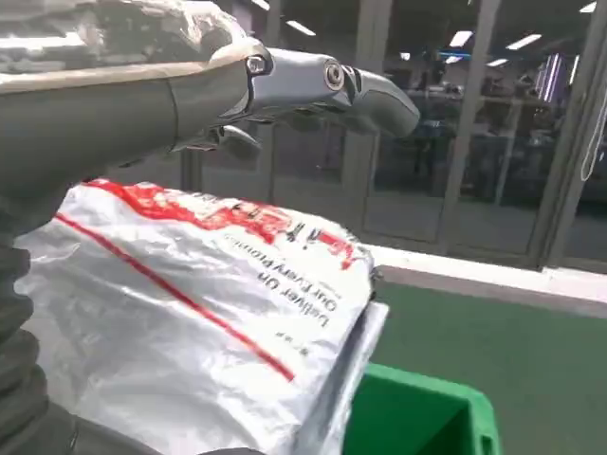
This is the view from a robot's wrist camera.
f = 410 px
How far back from the lens is point (147, 326)? Answer in a sentence. From the lens, point (147, 326) is about 0.20 m away.
How far back from the lens is point (194, 430)? Answer in a sentence. From the lens, point (194, 430) is about 0.18 m away.
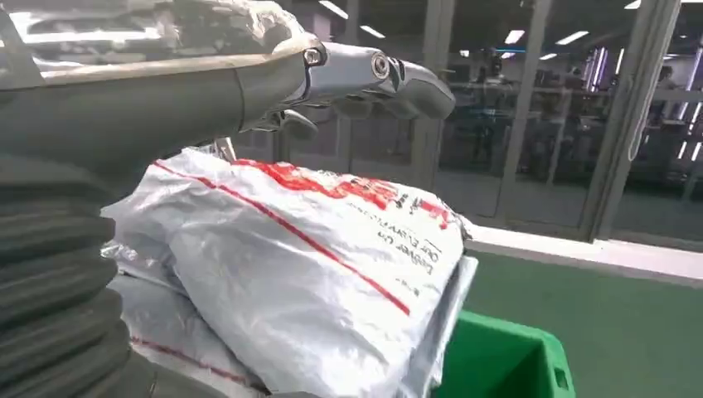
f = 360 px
How far back from the lens is point (393, 136)? Answer in a sentence. From the lens, point (393, 136) is about 3.11 m away.
How far back from the lens is point (485, 358)? Answer in a sentence. From the lens, point (485, 358) is about 0.35 m away.
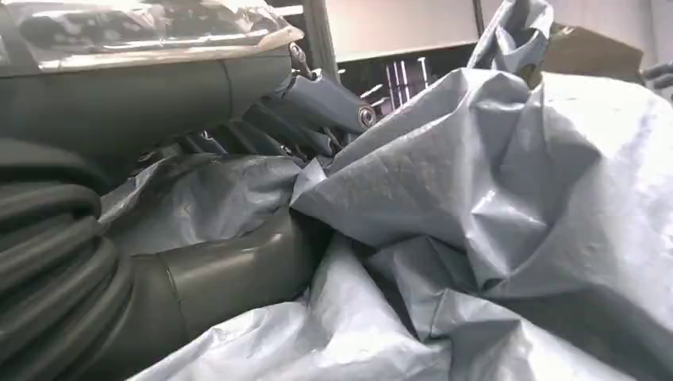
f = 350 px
How far back from the lens is point (364, 43)? Answer in a sentence. From the lens, point (364, 43) is about 2.88 m away.
How far back from the lens is point (358, 68)? Answer in a sentence. From the lens, point (358, 68) is about 3.03 m away.
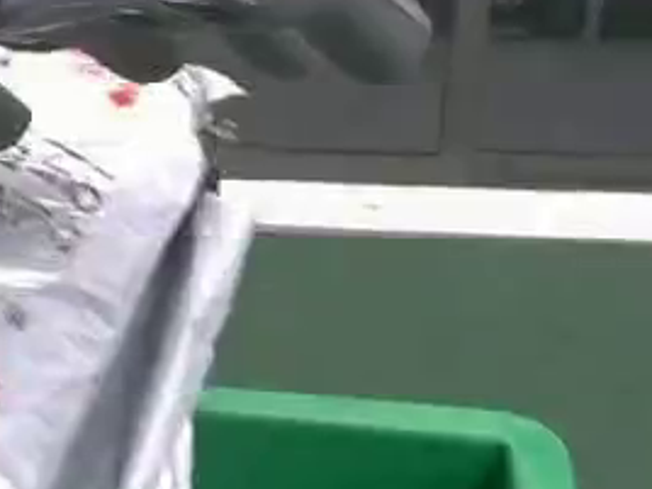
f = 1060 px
How far back from the lens is point (648, 130)? Answer in a sentence. From the lens, point (648, 130) is about 3.24 m away.
How far back from the lens is point (110, 478)? Answer in a sentence. From the lens, point (110, 478) is about 0.21 m away.
